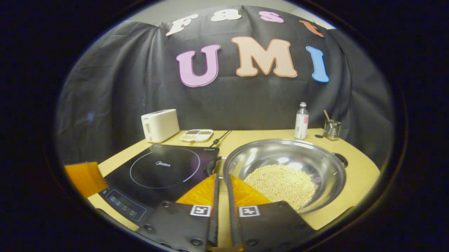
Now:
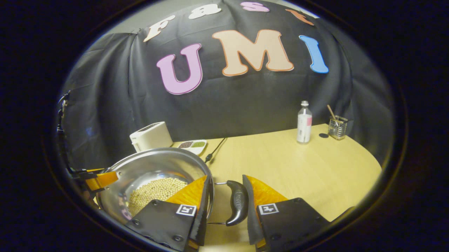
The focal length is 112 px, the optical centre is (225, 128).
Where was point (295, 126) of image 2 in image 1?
[293, 125]
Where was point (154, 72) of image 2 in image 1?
[173, 64]
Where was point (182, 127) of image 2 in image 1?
[191, 117]
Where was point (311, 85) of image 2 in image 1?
[311, 92]
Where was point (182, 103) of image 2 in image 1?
[194, 95]
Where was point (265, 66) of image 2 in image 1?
[272, 71]
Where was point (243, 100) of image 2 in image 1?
[250, 98]
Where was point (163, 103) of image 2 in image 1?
[177, 93]
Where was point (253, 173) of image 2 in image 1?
hidden
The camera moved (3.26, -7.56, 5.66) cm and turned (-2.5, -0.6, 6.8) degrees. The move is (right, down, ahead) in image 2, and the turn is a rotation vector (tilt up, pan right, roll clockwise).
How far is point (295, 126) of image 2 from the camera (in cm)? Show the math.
Match in image 1: (293, 125)
Lens distortion: too large to triangulate
Depth ≈ 55.5 cm
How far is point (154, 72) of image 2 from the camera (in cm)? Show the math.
Match in image 1: (173, 64)
Lens distortion: too large to triangulate
Depth ≈ 48.5 cm
